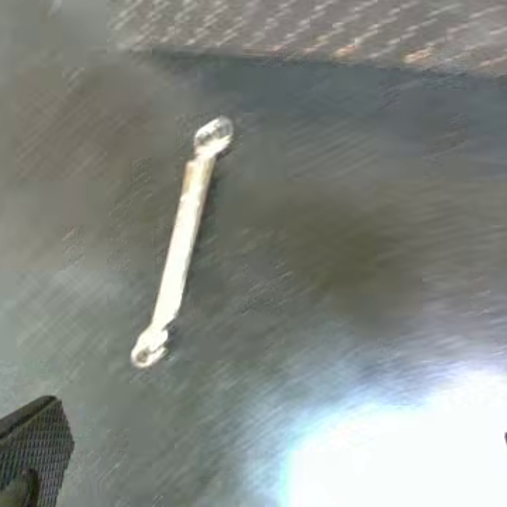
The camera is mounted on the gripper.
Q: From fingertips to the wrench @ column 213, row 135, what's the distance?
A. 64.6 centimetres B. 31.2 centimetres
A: B
